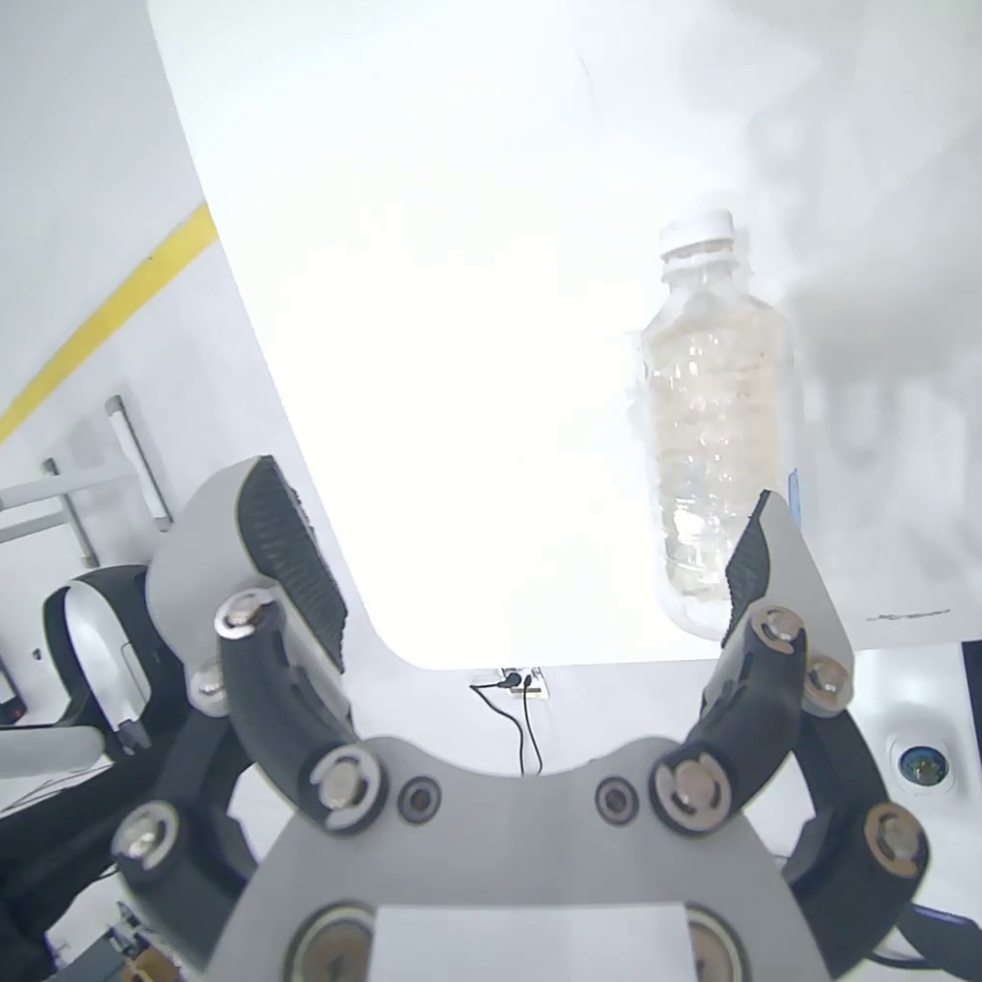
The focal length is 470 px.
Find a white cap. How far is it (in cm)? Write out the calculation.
Position in the image: (708, 227)
Opposite edges: (661, 239), (733, 224)
Size in pixels = √((733 − 661)² + (239 − 224)²) = 74 px
True size ≈ 2.7 cm
Depth = focal length × true size / size in pixels = 470 × 2.7 / 74 = 17.1 cm
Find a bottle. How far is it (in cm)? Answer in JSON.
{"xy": [720, 387], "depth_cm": 19.9}
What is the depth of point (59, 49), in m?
1.19
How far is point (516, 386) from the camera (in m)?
0.28
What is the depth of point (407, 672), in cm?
129.3
